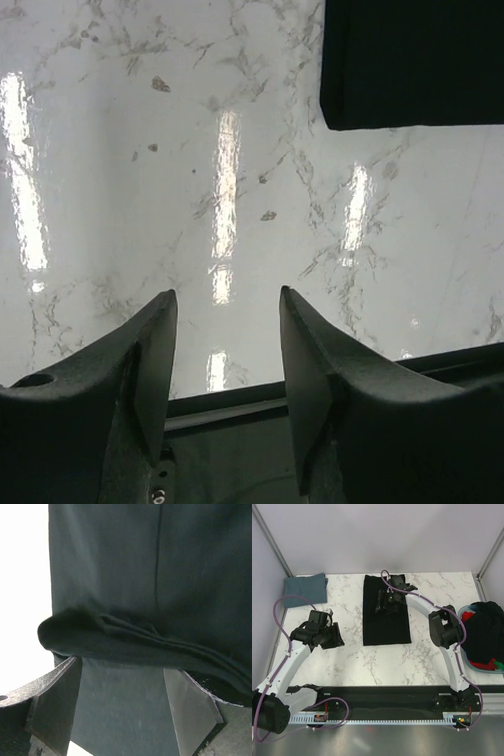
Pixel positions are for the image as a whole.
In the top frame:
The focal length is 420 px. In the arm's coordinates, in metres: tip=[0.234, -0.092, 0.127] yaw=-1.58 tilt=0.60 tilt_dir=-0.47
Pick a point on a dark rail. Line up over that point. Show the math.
Dark rail: pixel (484, 353)
Spot straight below the gripper: (171, 214)
Gap right in the image ≈ 0.298 m
Gap up in the image ≈ -0.169 m
Image right, in the arm's axes = (cos(yaw), sin(yaw)) = (cos(-1.58), sin(-1.58)) = (-0.009, -1.000)
Image up, in the arm's axes = (-sin(yaw), cos(yaw)) = (1.000, -0.009)
Move = gap right × image right + gap up × image up = 0.298 × (-0.009, -1.000) + (-0.169) × (1.000, -0.009) = (-0.172, -0.296) m
Goal = tip + move = (0.234, -0.092) + (-0.172, -0.296) = (0.062, -0.388) m
Length of the move = √((-0.172)² + (-0.296)²) = 0.342 m
Lined up to begin with (within 0.02 m)? 0.342 ≥ 0.02, so no
